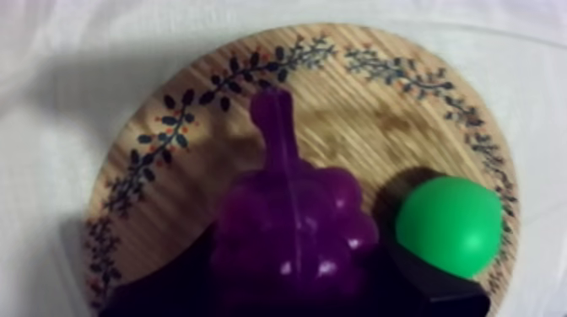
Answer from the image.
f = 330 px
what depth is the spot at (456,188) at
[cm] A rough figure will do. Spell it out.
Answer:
Seventeen centimetres.
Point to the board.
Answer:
(168,126)
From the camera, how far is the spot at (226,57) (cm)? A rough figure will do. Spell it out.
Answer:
Seventeen centimetres.
